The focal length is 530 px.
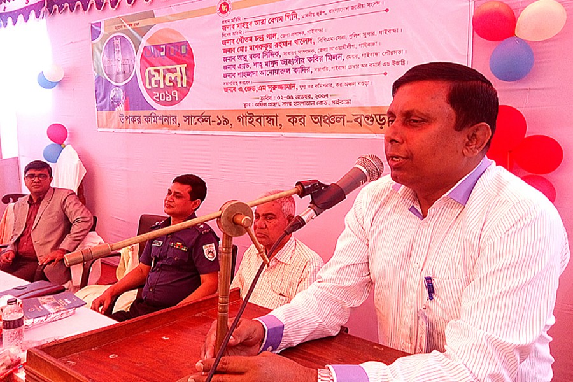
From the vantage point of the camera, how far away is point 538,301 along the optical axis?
1197 millimetres

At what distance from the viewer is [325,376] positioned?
111cm

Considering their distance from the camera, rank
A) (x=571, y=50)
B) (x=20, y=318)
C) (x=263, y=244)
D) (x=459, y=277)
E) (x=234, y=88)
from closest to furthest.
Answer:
(x=459, y=277) < (x=20, y=318) < (x=571, y=50) < (x=263, y=244) < (x=234, y=88)

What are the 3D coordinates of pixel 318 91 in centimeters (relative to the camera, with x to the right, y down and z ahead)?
(20, -64, 335)

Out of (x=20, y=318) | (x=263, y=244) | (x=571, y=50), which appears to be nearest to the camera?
(x=20, y=318)

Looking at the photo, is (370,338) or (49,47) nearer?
(370,338)

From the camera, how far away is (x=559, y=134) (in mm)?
2496

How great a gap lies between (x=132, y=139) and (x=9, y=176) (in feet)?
7.66

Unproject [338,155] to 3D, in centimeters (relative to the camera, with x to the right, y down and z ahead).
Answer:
(33, -23, 330)

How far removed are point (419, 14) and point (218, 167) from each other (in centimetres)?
190

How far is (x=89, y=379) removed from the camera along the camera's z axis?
117cm

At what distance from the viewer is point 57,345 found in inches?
50.4

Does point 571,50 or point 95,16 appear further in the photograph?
point 95,16

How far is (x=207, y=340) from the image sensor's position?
1230 mm

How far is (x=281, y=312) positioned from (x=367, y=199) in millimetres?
455

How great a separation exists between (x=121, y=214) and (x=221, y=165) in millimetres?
1515

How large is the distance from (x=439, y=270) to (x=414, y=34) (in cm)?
185

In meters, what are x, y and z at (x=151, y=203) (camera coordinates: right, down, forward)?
(-1.20, 0.11, 4.69)

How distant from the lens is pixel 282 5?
11.3 ft

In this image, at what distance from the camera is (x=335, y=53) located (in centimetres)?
322

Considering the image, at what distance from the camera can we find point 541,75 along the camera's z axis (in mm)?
2512

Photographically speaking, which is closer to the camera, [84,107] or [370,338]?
[370,338]

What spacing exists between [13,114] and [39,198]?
2.31 metres
